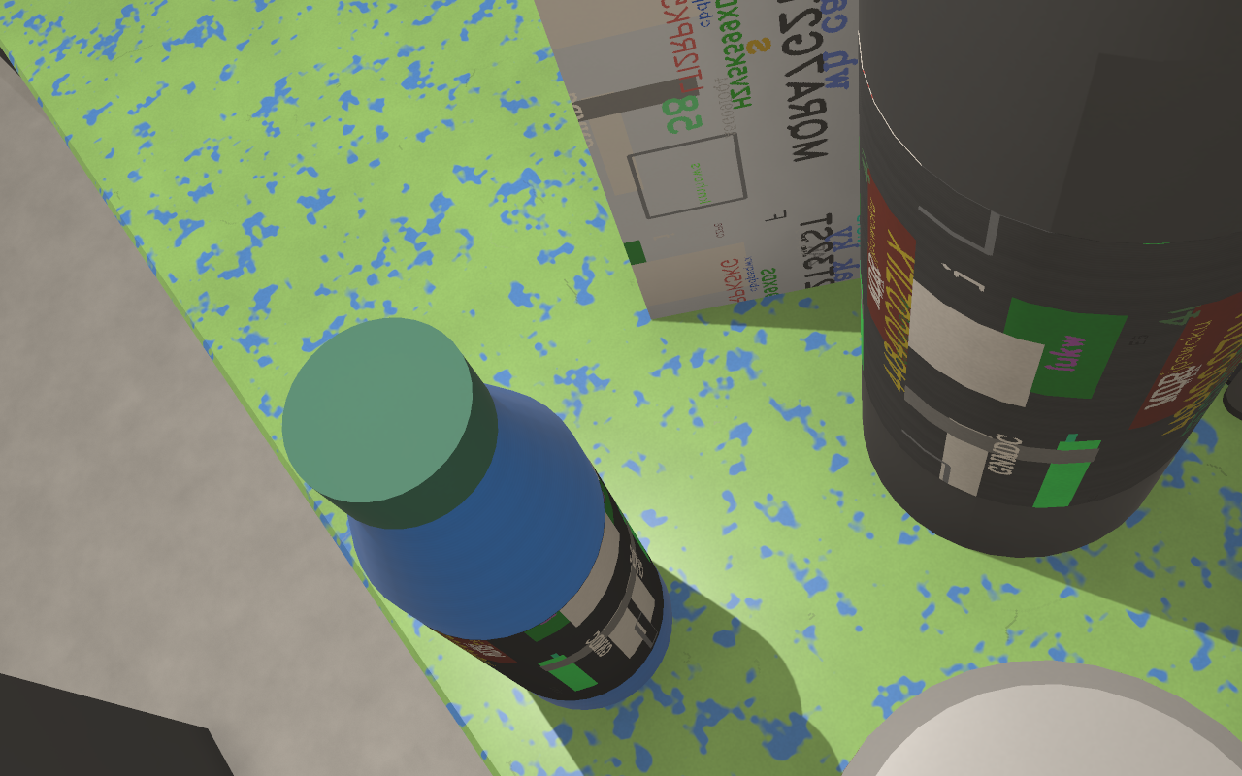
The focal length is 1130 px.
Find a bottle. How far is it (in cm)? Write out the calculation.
Position in the image: (478, 513)
Endpoints: (410, 615), (554, 413)
Size in the image = sqrt((554 - 410)^2 + (615 - 413)^2) = 248 px
Real size: about 4.3 cm
Depth = focal length * real size / size in the image = 1130 * 4.3 / 248 = 19.6 cm
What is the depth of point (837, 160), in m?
0.269
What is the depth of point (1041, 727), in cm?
15.3
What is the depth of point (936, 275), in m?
0.180
